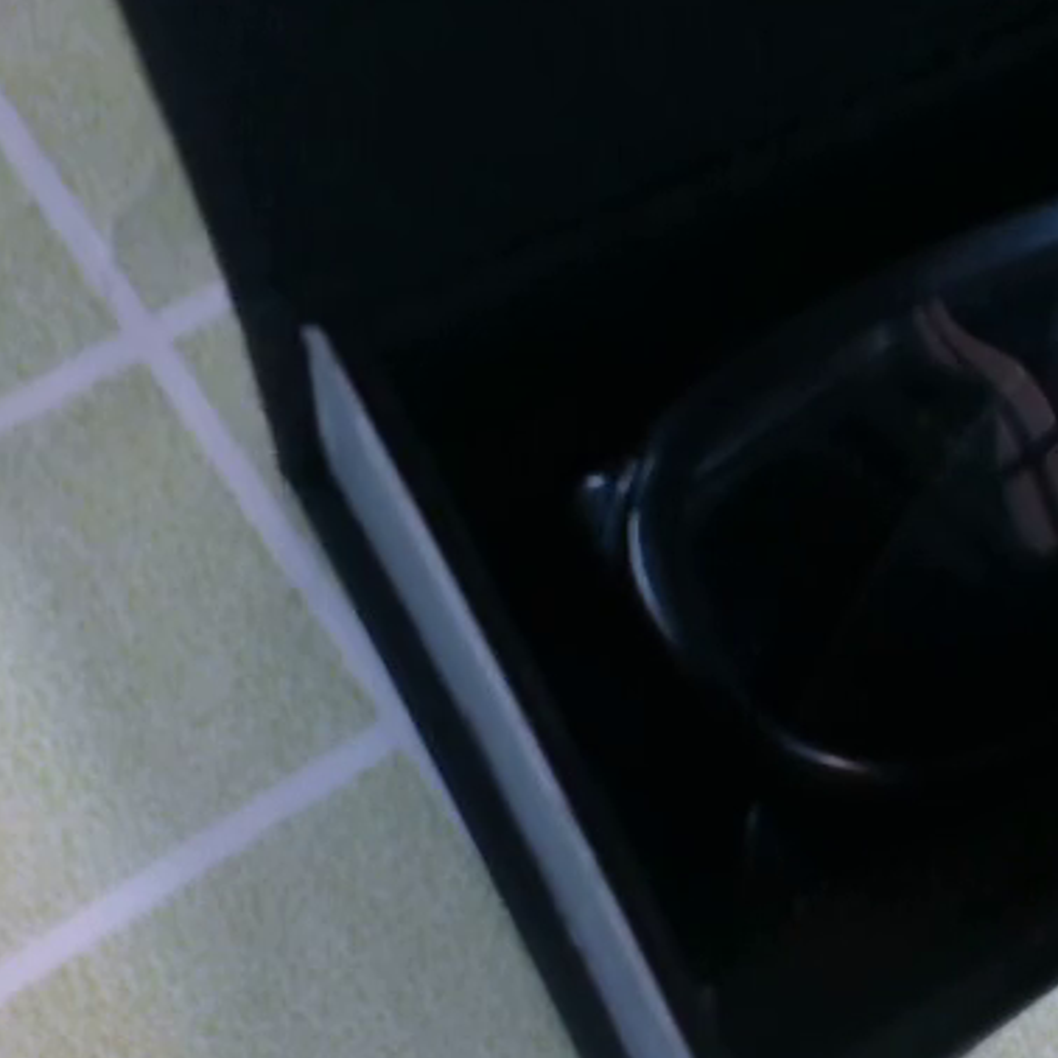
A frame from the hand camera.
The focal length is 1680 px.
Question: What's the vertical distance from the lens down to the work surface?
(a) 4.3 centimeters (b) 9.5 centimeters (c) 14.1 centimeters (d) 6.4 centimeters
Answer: c

